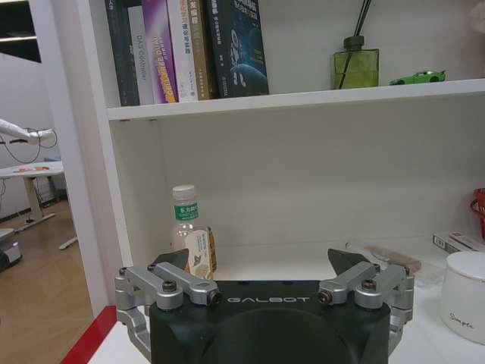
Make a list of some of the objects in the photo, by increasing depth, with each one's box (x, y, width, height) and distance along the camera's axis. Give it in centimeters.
white ceramic jar: [440, 252, 45, 92]; 39.8 cm
white table: [89, 237, 396, 127]; 40.4 cm
green toy car: [390, 71, 56, 15]; 46.9 cm
book: [188, 0, 28, 100]; 47.9 cm
book: [167, 0, 32, 102]; 48.0 cm
book: [105, 0, 34, 106]; 48.9 cm
book: [142, 0, 36, 103]; 49.2 cm
book: [128, 6, 26, 99]; 50.5 cm
clear plastic bottle: [172, 185, 27, 66]; 52.0 cm
book: [207, 0, 62, 97]; 53.0 cm
clear plastic package: [346, 240, 99, 49]; 55.2 cm
green glass diffuser bottle: [333, 36, 46, 53]; 61.6 cm
white small box: [433, 232, 52, 22]; 63.9 cm
white table: [0, 228, 14, 14]; 251.1 cm
white table: [0, 161, 77, 88]; 292.2 cm

